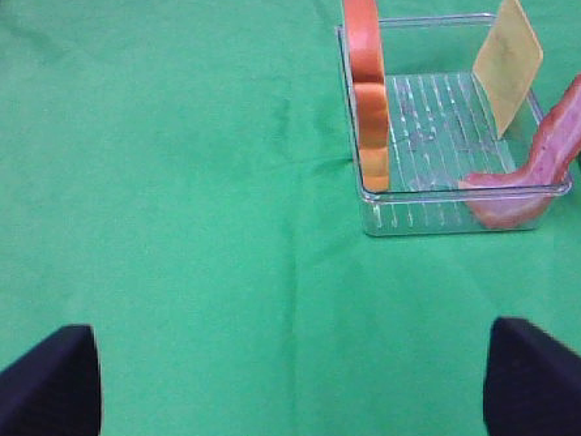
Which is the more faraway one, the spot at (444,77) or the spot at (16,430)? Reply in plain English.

Looking at the spot at (444,77) and the spot at (16,430), the one further back is the spot at (444,77).

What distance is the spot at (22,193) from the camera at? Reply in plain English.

The spot at (22,193) is at a depth of 47.7 centimetres.

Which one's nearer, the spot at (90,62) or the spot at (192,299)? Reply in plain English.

In the comparison between the spot at (90,62) and the spot at (192,299), the closer to the camera is the spot at (192,299).

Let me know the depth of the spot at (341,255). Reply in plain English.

The spot at (341,255) appears at a camera distance of 43.7 centimetres.

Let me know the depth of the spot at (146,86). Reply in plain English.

The scene depth at the spot at (146,86) is 55.0 centimetres.

